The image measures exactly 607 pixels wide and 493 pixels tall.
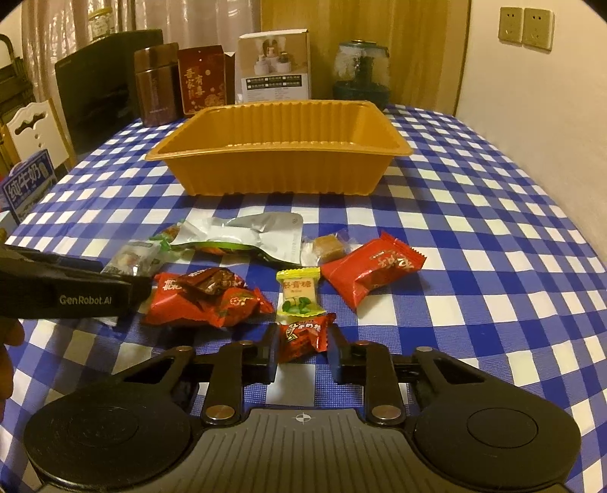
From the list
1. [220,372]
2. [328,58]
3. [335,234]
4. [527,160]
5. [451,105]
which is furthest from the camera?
[451,105]

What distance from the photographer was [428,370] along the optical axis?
0.238ft

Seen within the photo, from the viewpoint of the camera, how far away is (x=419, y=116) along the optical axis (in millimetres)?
573

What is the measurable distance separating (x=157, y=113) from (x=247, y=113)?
28.8 centimetres

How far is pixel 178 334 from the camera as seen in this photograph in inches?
7.03

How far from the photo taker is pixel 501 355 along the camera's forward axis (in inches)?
6.27

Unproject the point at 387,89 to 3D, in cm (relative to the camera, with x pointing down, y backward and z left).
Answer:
(-36.4, -49.6, -17.7)

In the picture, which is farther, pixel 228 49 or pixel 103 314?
pixel 228 49

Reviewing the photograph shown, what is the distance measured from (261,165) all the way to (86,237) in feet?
0.718

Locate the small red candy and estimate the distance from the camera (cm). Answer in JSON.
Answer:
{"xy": [303, 335], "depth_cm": 16.6}

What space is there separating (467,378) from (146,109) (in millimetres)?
706

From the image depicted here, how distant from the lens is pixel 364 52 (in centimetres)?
43.6

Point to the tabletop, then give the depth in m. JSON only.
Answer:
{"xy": [474, 227], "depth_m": 0.266}

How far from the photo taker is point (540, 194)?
0.329 m

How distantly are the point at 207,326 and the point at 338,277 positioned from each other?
0.097 m

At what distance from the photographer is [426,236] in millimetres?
254

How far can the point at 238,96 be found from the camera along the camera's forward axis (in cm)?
57.6

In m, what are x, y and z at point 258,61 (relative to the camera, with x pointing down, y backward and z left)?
(-0.388, -0.443, 0.085)

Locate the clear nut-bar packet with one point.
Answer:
(132,260)

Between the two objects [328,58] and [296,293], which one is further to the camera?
[328,58]
